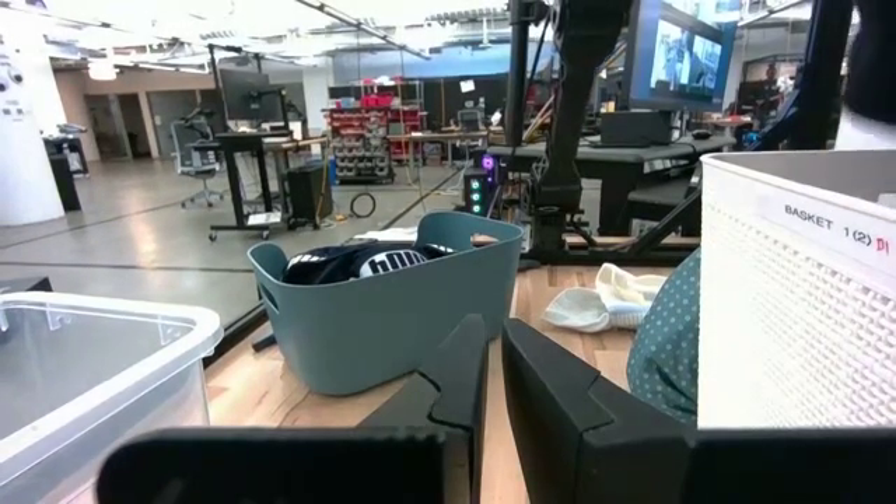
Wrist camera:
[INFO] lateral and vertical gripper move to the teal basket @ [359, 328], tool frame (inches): left 3.2, then down 4.6
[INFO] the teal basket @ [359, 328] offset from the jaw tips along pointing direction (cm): 21.4
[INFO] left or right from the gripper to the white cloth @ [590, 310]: right
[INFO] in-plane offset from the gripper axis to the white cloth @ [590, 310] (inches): right 5.5, then down 6.7
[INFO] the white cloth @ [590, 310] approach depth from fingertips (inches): 13.8
